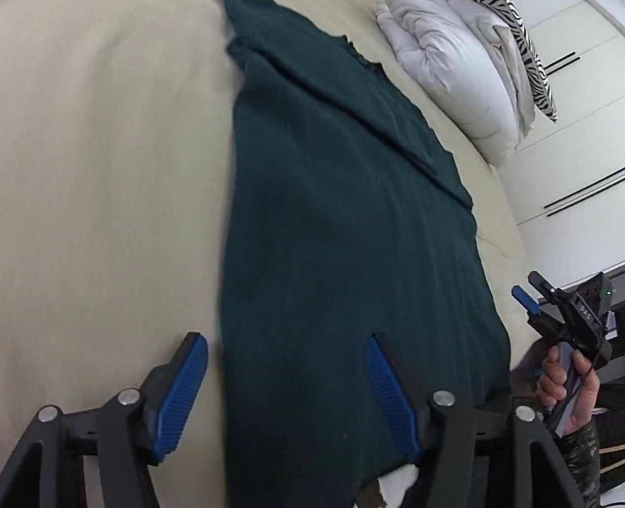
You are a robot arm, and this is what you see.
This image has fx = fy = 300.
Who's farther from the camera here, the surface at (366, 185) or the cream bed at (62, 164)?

the surface at (366, 185)

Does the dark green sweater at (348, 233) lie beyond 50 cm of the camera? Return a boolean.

false

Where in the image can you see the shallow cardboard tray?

I can't find the shallow cardboard tray in this picture.

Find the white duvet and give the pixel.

(452, 60)

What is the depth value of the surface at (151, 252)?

~11.2 cm

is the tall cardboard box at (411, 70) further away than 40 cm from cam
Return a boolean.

The camera can't see the tall cardboard box from here.

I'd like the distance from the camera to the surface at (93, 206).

~9.9 cm

